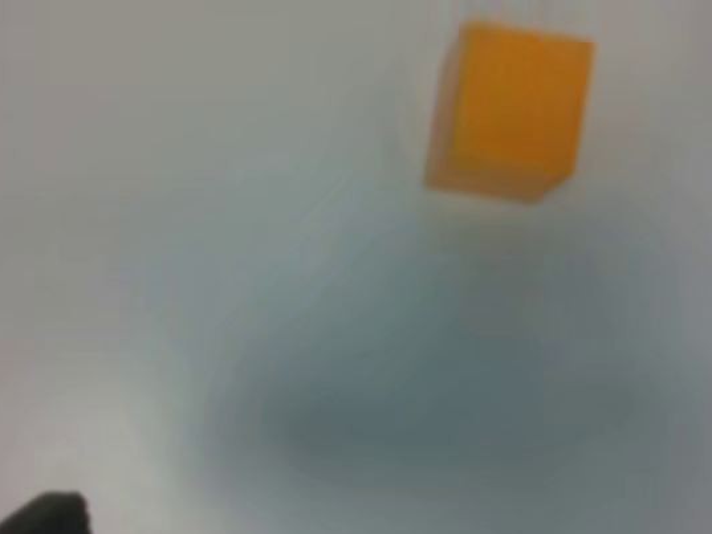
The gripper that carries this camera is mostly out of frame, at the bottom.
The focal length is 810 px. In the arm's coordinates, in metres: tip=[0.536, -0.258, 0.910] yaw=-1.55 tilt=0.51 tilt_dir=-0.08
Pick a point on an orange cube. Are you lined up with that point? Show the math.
Orange cube: pixel (509, 113)
Where the gripper would land: (344, 459)
Gap right in the image ≈ 0.045 m
Gap up in the image ≈ 0.101 m
Image right, in the arm's axes = (cos(yaw), sin(yaw)) = (cos(-1.55), sin(-1.55)) = (0.021, -1.000)
Image up, in the arm's axes = (-sin(yaw), cos(yaw)) = (1.000, 0.021)
Move = gap right × image right + gap up × image up = 0.045 × (0.021, -1.000) + 0.101 × (1.000, 0.021) = (0.102, -0.043) m
Goal = tip + move = (0.536, -0.258) + (0.102, -0.043) = (0.638, -0.301) m
Length of the move = √(0.102² + (-0.043)²) = 0.111 m
Lined up (within 0.02 m)? 0.111 ≥ 0.02, so no
